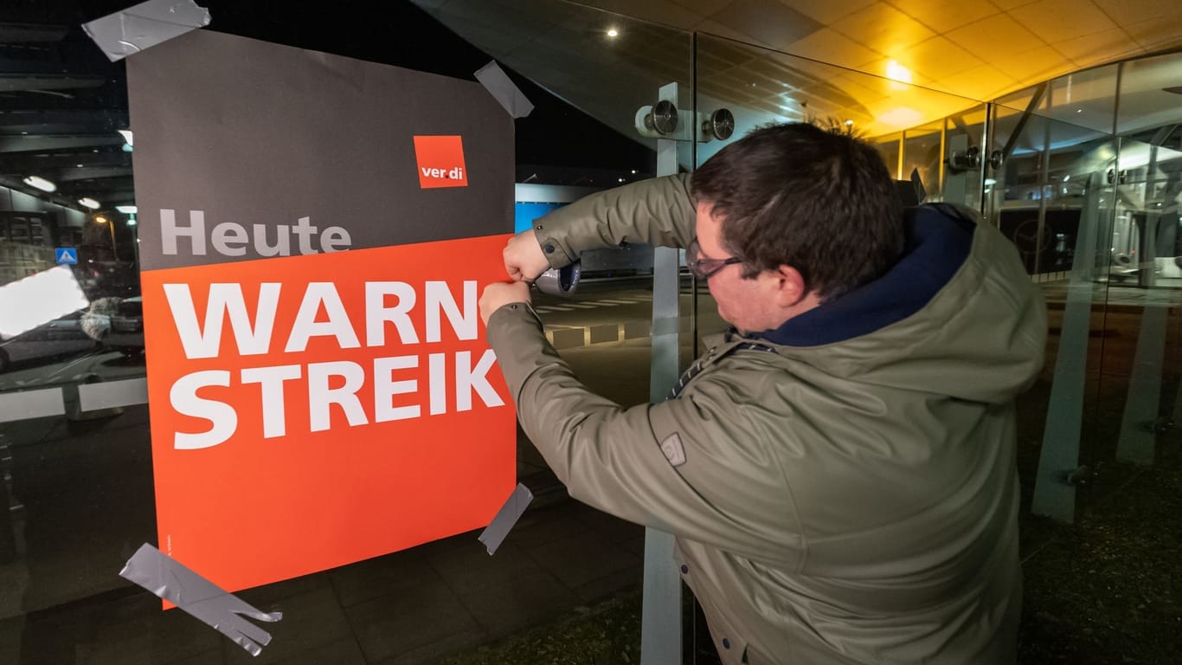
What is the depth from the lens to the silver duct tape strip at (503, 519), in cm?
168.2
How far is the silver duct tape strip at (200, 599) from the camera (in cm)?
127.6
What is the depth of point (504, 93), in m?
1.519
